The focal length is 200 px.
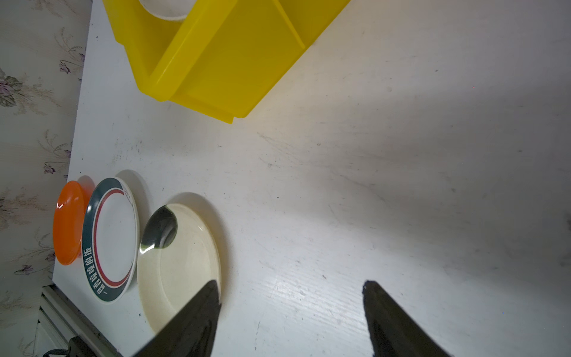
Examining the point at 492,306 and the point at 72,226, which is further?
the point at 72,226

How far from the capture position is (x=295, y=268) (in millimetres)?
182

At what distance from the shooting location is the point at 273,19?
15.1 cm

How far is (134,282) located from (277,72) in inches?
13.67

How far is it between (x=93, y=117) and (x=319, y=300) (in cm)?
54.3

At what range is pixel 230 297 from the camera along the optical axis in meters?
0.214

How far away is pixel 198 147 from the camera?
257 millimetres

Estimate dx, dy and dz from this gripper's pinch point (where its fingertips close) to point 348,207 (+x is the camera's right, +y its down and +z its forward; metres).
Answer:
(0.050, -0.027, 0.071)

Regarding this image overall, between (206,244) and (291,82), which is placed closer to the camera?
(291,82)

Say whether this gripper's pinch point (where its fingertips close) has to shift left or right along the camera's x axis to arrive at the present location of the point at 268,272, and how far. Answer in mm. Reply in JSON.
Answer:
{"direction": "left", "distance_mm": 19}

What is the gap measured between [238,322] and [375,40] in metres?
0.279

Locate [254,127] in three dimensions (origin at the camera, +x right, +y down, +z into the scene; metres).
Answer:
(-0.037, -0.050, 0.217)

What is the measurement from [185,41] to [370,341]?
17.2cm

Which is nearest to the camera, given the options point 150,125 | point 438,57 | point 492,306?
point 492,306

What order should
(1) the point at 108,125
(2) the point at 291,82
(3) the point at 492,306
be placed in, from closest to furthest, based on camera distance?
(3) the point at 492,306 < (2) the point at 291,82 < (1) the point at 108,125

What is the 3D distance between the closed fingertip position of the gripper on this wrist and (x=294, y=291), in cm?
9.9

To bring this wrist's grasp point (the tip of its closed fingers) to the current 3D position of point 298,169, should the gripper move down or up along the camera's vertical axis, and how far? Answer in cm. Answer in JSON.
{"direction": "up", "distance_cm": 5.7}

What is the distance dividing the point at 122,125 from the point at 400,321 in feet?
1.504

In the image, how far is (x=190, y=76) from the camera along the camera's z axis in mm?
150

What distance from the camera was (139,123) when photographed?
0.328 metres

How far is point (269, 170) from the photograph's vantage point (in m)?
0.203

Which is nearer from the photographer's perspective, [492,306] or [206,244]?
[492,306]

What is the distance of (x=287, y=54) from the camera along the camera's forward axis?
0.605ft

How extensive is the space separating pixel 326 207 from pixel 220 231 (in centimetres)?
12.8

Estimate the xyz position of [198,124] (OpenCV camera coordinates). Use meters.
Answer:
(-0.118, -0.063, 0.260)

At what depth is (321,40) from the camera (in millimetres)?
188

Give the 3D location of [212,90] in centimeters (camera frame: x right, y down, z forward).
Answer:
(-6.6, -6.9, 17.1)
